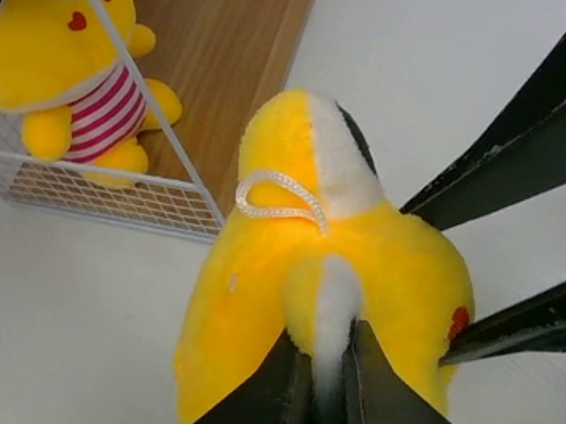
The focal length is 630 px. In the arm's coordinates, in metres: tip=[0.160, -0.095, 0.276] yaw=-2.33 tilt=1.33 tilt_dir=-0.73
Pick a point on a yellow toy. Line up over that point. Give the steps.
Yellow toy: pixel (40, 58)
Where the gripper would land: (327, 337)
Error right in the image ≈ -0.181 m
Error up in the image ≈ 0.210 m
Image right, in the arm's axes = (cos(yaw), sin(yaw)) = (cos(-2.33), sin(-2.33)) = (-0.688, -0.725)
Image up, in the arm's axes = (-sin(yaw), cos(yaw)) = (0.725, -0.688)
Move = error right * image right + error up * image up = -0.181 * (-0.688, -0.725) + 0.210 * (0.725, -0.688) = (0.277, -0.013) m
Target = tip + move = (0.160, -0.095) + (0.277, -0.013) = (0.437, -0.108) m
Distance to move = sqrt(0.277^2 + (-0.013)^2) = 0.277 m
Lined up before moving (within 0.02 m)? 0.277 >= 0.02, so no
